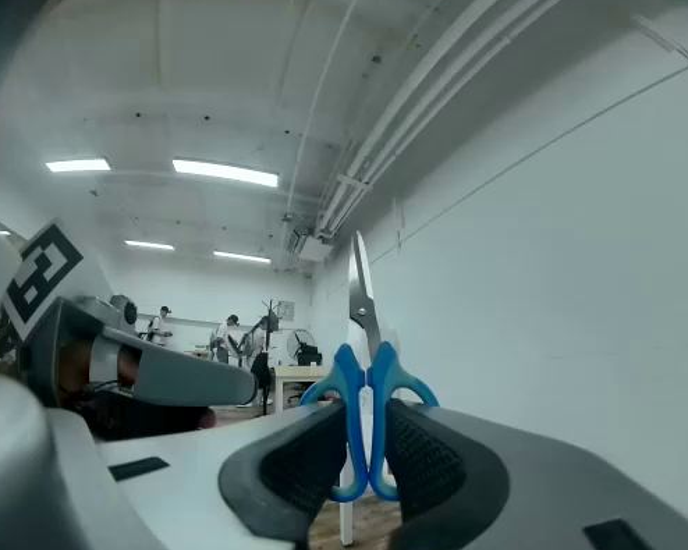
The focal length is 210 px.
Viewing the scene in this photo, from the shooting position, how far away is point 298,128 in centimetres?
247.0

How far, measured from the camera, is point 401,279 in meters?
1.97

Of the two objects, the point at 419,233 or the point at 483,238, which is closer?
the point at 483,238

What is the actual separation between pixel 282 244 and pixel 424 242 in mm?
3370

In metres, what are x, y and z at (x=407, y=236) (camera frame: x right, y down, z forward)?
(0.614, -0.390, 2.001)

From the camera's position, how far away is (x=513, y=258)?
0.95 metres

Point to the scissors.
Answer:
(365, 405)

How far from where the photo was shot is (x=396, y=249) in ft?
7.08

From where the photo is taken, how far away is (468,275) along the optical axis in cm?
123.3

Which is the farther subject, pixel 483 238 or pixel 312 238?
pixel 312 238

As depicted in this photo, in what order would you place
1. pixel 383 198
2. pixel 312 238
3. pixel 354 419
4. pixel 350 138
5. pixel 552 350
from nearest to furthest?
pixel 354 419
pixel 552 350
pixel 350 138
pixel 383 198
pixel 312 238

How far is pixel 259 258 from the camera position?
4558 millimetres

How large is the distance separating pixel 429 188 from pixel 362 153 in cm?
68.2

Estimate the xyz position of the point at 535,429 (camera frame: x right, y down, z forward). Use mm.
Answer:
(897, 717, 599)

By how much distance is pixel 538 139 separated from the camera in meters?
0.82

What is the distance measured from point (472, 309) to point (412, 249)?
0.87 m

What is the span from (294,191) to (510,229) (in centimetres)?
334.2

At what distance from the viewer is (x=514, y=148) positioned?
3.198 ft
